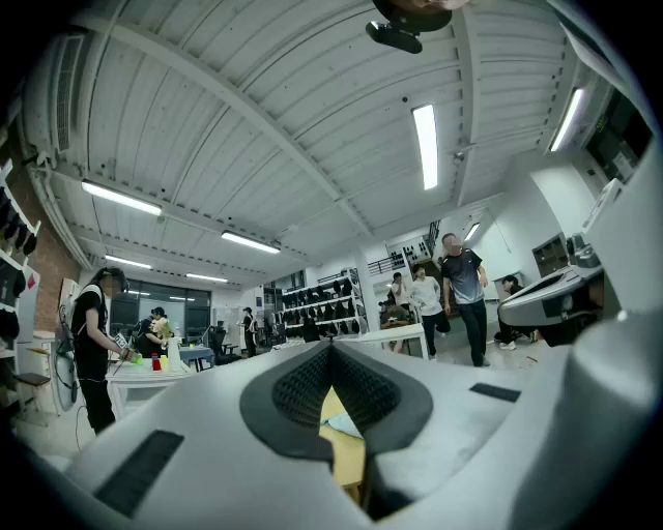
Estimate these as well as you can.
I want the one farther from the camera, the spot at (348,289) or the spot at (374,202). Tell me briefly. The spot at (348,289).
how far is the spot at (190,283) from the spot at (361,294) in real life
(in metres) Answer in a sentence. My estimate is 5.21 m.
Depth to the spot at (324,335), please. (in metres) Tell me briefly. About 3.30 m.
What's the range from the camera to the spot at (361,294) (metres)? Tell me briefly. About 3.58 m.
How far does the spot at (190,283) lie from the point of view of this shot (metres)? Tell me briefly. 4.00 m from the camera.
